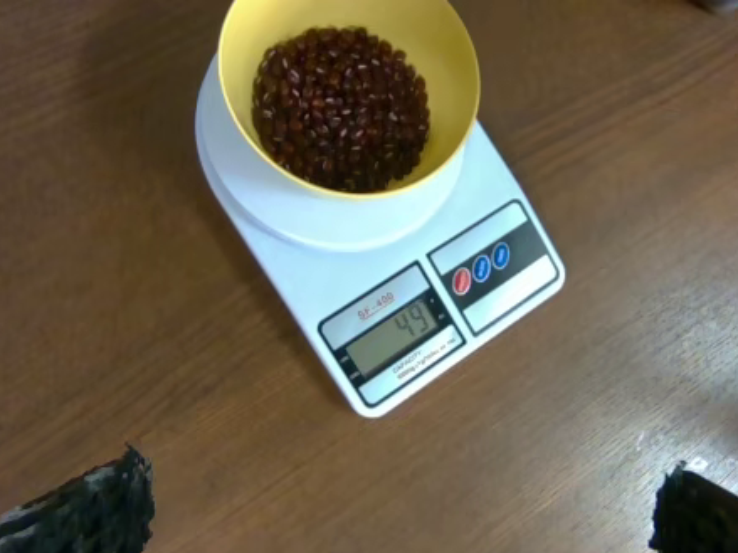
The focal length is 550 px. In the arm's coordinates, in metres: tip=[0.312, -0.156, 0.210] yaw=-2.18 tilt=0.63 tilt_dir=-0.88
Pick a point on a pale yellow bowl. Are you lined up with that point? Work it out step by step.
Pale yellow bowl: pixel (442, 66)
Going straight down, the gripper lands at: (336, 419)
Offset right in the picture ≈ 0.045 m
Offset up in the picture ≈ 0.182 m
Picture right, in the arm's axes = (cos(yaw), sin(yaw)) = (cos(-2.18), sin(-2.18)) = (-0.572, -0.820)
Picture up, in the arm's axes = (-sin(yaw), cos(yaw)) = (0.820, -0.572)
Move = offset right × picture right + offset up × picture up = 0.045 × (-0.572, -0.820) + 0.182 × (0.820, -0.572) = (0.123, -0.141) m
Target = tip + move = (0.312, -0.156) + (0.123, -0.141) = (0.435, -0.297) m
Distance to move = √(0.123² + (-0.141)²) = 0.187 m
Lined up (within 0.02 m)? 0.187 ≥ 0.02, so no
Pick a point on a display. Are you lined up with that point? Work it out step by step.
Display: pixel (409, 325)
Going straight down, the gripper lands at: (336, 419)
Offset right in the picture ≈ 0.038 m
Offset up in the picture ≈ 0.054 m
Picture right, in the arm's axes = (cos(yaw), sin(yaw)) = (cos(-2.18), sin(-2.18)) = (-0.572, -0.820)
Picture up, in the arm's axes = (-sin(yaw), cos(yaw)) = (0.820, -0.572)
Move = offset right × picture right + offset up × picture up = 0.038 × (-0.572, -0.820) + 0.054 × (0.820, -0.572) = (0.023, -0.062) m
Target = tip + move = (0.312, -0.156) + (0.023, -0.062) = (0.335, -0.218) m
Distance to move = √(0.023² + (-0.062)²) = 0.066 m
Lined up (within 0.02 m)? 0.066 ≥ 0.02, so no
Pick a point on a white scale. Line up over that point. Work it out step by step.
White scale: pixel (409, 271)
Going straight down, the gripper lands at: (336, 419)
Offset right in the picture ≈ 0.036 m
Offset up in the picture ≈ 0.083 m
Picture right, in the arm's axes = (cos(yaw), sin(yaw)) = (cos(-2.18), sin(-2.18)) = (-0.572, -0.820)
Picture up, in the arm's axes = (-sin(yaw), cos(yaw)) = (0.820, -0.572)
Move = offset right × picture right + offset up × picture up = 0.036 × (-0.572, -0.820) + 0.083 × (0.820, -0.572) = (0.047, -0.077) m
Target = tip + move = (0.312, -0.156) + (0.047, -0.077) = (0.359, -0.233) m
Distance to move = √(0.047² + (-0.077)²) = 0.090 m
Lined up before moving (within 0.02 m)? 0.090 ≥ 0.02, so no
